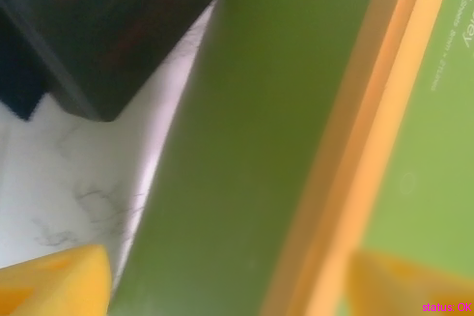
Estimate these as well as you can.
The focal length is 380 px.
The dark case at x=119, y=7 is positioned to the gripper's left.
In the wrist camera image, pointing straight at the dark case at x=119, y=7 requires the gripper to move up.
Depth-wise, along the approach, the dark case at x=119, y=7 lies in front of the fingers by 10cm.
